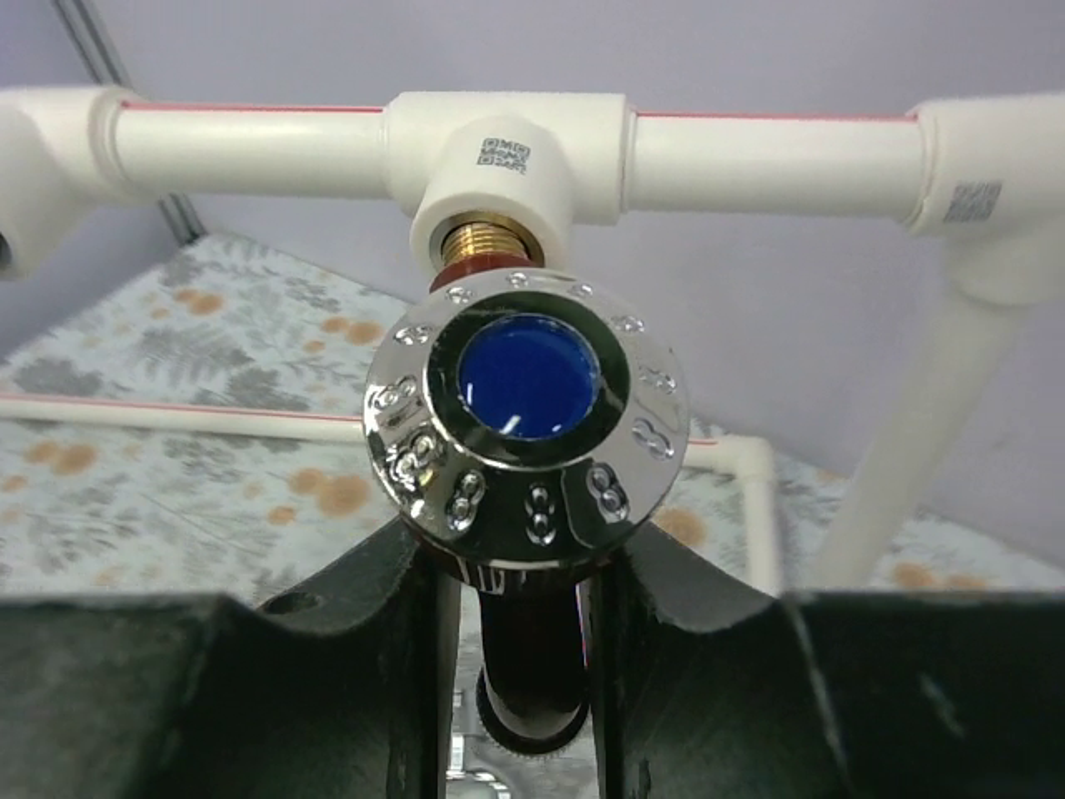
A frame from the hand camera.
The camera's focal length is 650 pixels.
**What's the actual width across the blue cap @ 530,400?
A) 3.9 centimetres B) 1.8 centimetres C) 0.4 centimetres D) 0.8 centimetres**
B

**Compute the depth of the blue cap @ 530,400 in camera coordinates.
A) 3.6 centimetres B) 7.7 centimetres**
B

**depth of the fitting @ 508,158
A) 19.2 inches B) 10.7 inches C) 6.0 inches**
C

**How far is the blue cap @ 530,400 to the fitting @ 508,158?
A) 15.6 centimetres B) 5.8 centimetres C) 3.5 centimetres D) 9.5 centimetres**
D

